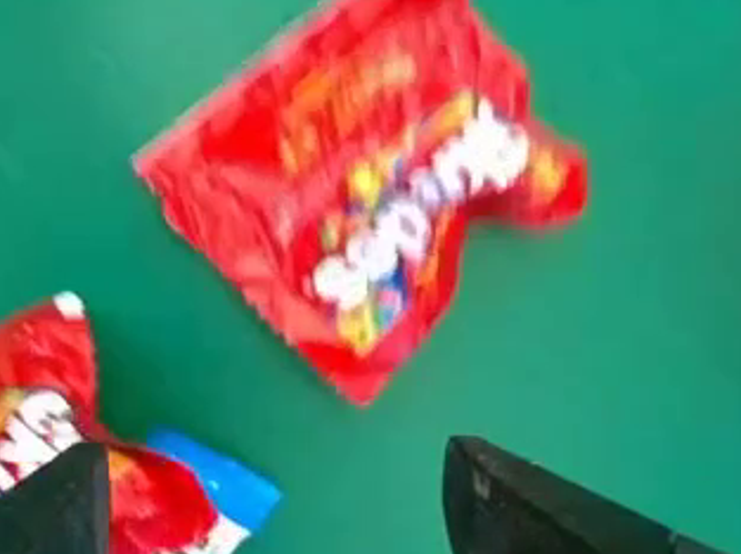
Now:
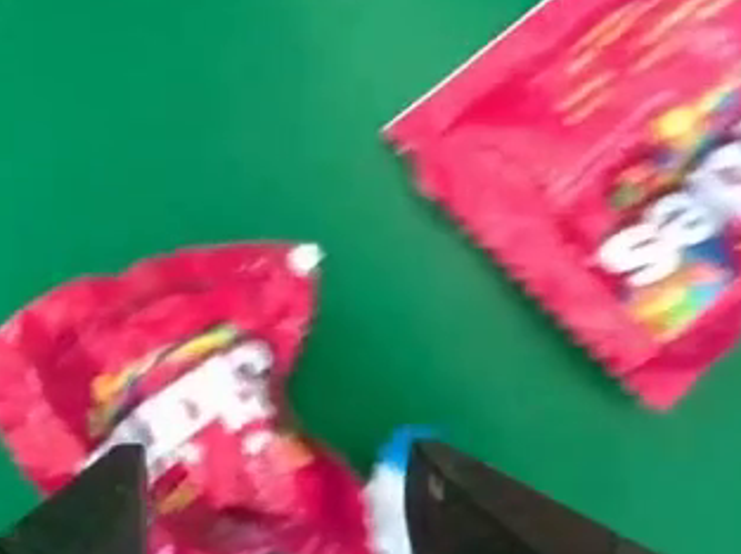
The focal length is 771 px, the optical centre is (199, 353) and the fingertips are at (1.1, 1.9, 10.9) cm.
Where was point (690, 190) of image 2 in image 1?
[375, 233]
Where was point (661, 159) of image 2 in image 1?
[354, 208]
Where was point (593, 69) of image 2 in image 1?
[301, 125]
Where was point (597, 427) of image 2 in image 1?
[317, 420]
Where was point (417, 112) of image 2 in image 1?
[164, 148]
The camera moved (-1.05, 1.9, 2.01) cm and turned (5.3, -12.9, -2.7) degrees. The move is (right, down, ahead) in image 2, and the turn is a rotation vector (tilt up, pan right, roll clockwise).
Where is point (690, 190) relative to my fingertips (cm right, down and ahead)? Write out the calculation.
Same point in image 1: (375, 233)
Lens distortion: small
With the camera's turn undone = (375, 233) rotated by (-5.3, 12.9, 2.7) degrees = (573, 312)
Parallax in y = 312 − 190 = 122 px
Pixels from centre = 312 − 353 = -41 px
Depth = (focal length × move down − pixels from centre × move ahead) / parallax = (771 × 1.9 − (-41) × 2.01) / 122 = (1464.9 − (-82.41)) / 122 = 1547.31 / 122 = 12.7 cm
Right of the camera = (x − centre x) × depth / focal length = (690 − 199) × 12.7 / 771 = 8.1 cm
Down from the camera = (y − centre y) × depth / focal length = (190 − 353) × 12.7 / 771 = -2.7 cm
Offset = (right, down, depth) − fingertips = (8.1, -2.7, 12.7) − (1.1, 1.9, 10.9) = (7.0, -4.6, 1.8) cm
Between the fingers? no
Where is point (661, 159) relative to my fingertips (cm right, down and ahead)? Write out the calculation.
Same point in image 1: (354, 208)
Lens distortion: small
With the camera's turn undone = (354, 208) rotated by (-5.3, 12.9, 2.7) degrees = (549, 285)
Parallax in y = 285 − 159 = 126 px
Pixels from centre = 285 − 353 = -68 px
Depth = (focal length × move down − pixels from centre × move ahead) / parallax = (771 × 1.9 − (-68) × 2.01) / 126 = (1464.9 − (-136.68)) / 126 = 1601.58 / 126 = 12.7 cm
Right of the camera = (x − centre x) × depth / focal length = (661 − 199) × 12.7 / 771 = 7.6 cm
Down from the camera = (y − centre y) × depth / focal length = (159 − 353) × 12.7 / 771 = -3.2 cm
Offset = (right, down, depth) − fingertips = (7.6, -3.2, 12.7) − (1.1, 1.9, 10.9) = (6.5, -5.1, 1.8) cm
Between the fingers? no
